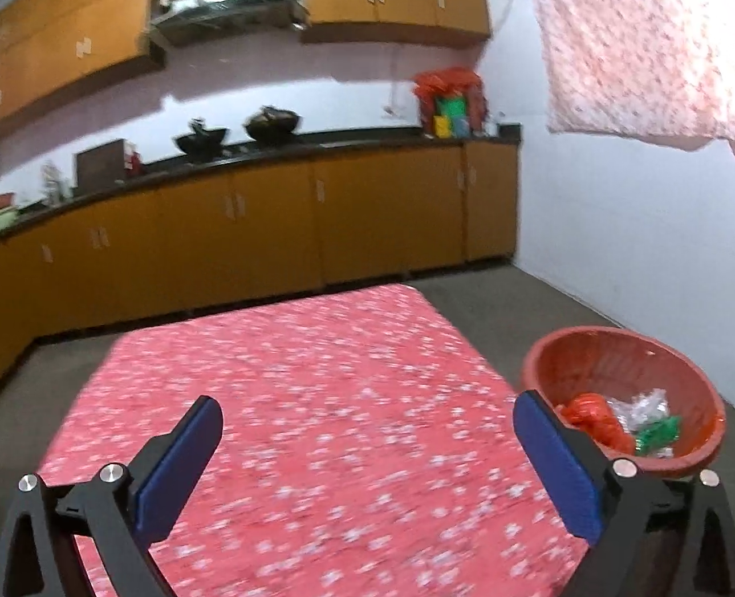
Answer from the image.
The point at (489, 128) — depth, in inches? 72.2
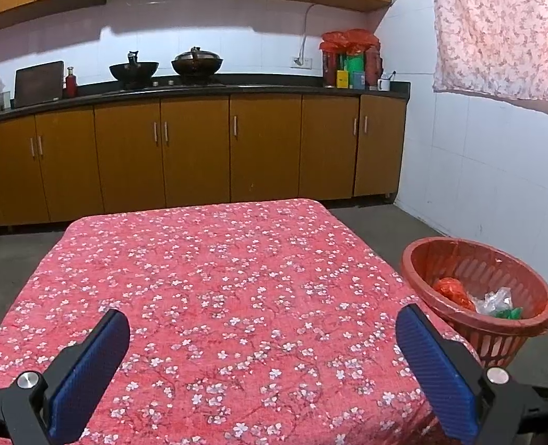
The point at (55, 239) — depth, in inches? 60.9
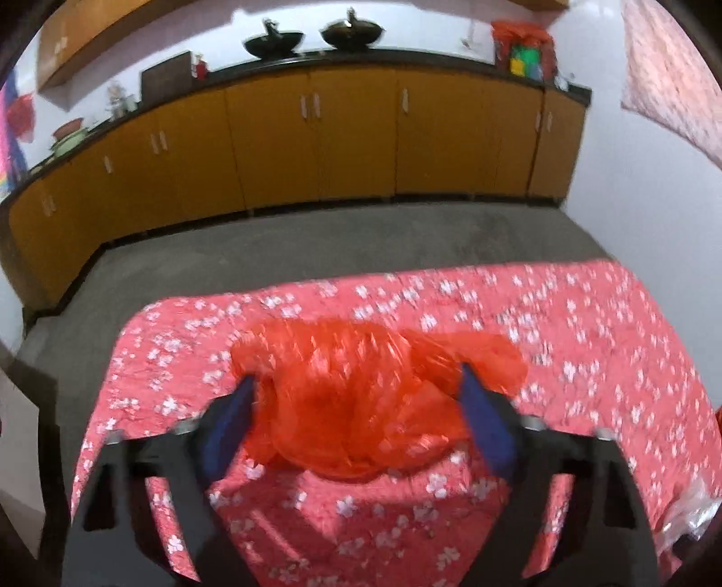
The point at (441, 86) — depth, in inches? 37.0
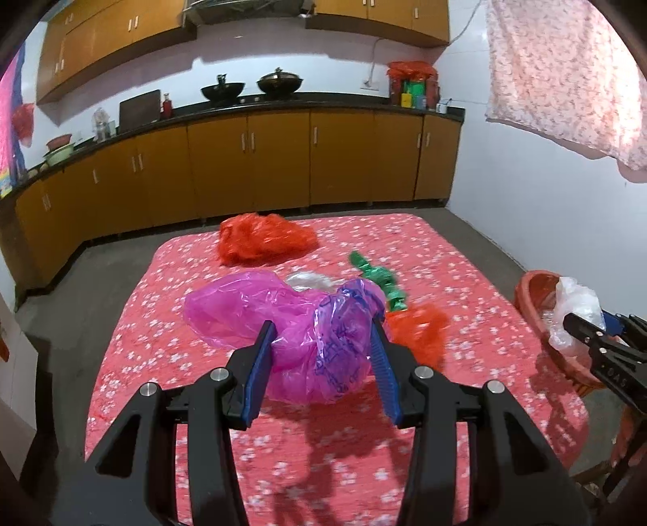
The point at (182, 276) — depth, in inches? 13.2
